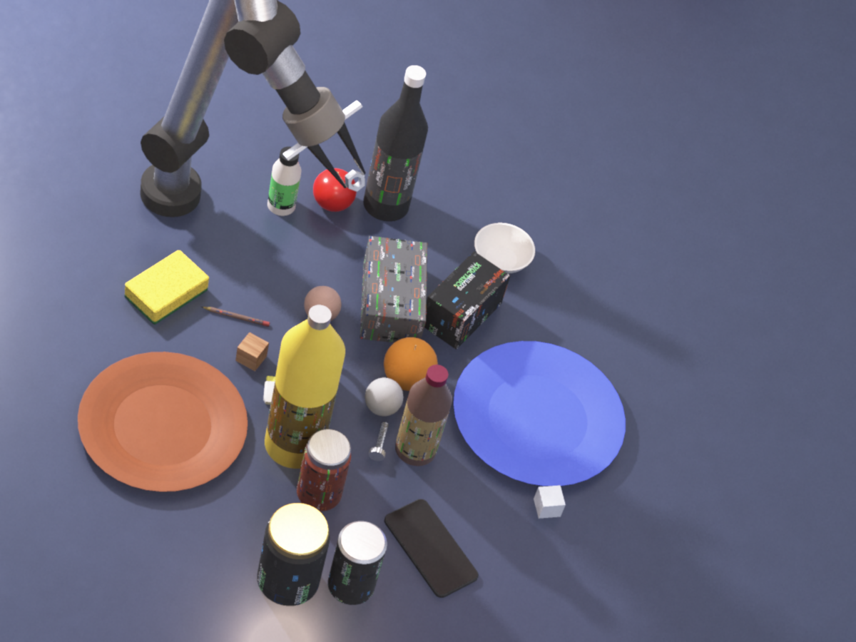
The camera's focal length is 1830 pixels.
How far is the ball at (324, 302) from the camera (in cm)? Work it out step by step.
Physical size ≈ 5.5 cm
Edges: (305, 297), (340, 306)
Apparent size = √((340 − 305)² + (306 − 297)²) = 36 px
Depth = focal length × physical size / apparent size = 1830 × 5.5 / 36 = 279.6 cm
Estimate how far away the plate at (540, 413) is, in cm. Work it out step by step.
Physical size ≈ 26.2 cm
Edges: (461, 374), (617, 452)
Apparent size = √((617 − 461)² + (452 − 374)²) = 174 px
Depth = focal length × physical size / apparent size = 1830 × 26.2 / 174 = 275.6 cm
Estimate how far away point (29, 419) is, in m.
2.62
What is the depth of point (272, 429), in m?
2.61
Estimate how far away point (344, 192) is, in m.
2.91
